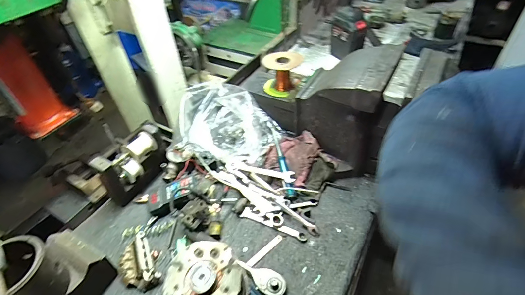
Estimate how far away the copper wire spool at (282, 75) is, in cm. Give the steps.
Opposite edges: (282, 51), (282, 98)
Actual size across the line of sight ≈ 11.7 cm
Apparent size = 98 − 51 = 47 px
Focal length ≈ 300 px
Distance = focal length × actual size ÷ apparent size = 300 × 11.7 ÷ 47 = 74.7 cm
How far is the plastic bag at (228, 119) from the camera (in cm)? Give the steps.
Opposite edges: (175, 136), (282, 135)
Actual size across the line of sight ≈ 28.4 cm
Apparent size = √((282 − 175)² + (136 − 135)²) = 107 px
Distance = focal length × actual size ÷ apparent size = 300 × 28.4 ÷ 107 = 79.6 cm
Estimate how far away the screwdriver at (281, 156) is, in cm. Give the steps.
Opposite edges: (269, 121), (292, 199)
Actual size across the line of sight ≈ 20.0 cm
Apparent size = √((292 − 269)² + (199 − 121)²) = 81 px
Distance = focal length × actual size ÷ apparent size = 300 × 20.0 ÷ 81 = 74.1 cm
